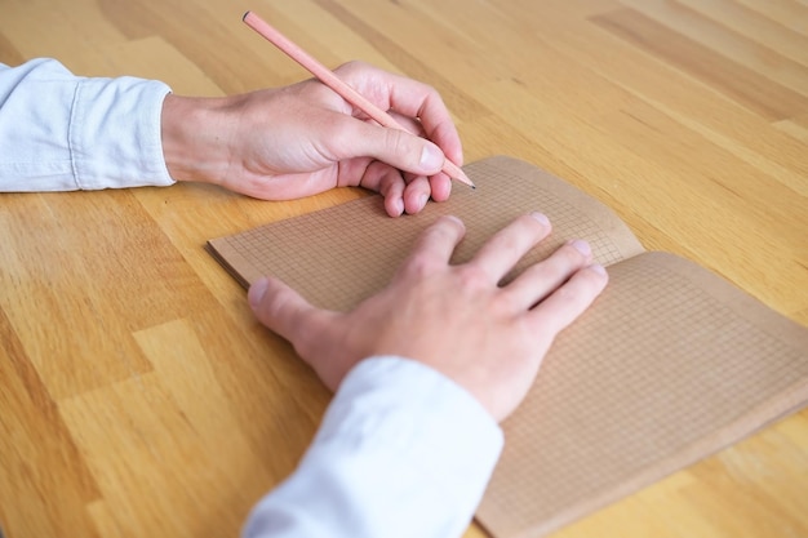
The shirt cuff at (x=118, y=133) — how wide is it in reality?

About 6.8 centimeters.

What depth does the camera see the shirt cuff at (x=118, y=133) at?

Estimated at 93.9 centimeters.

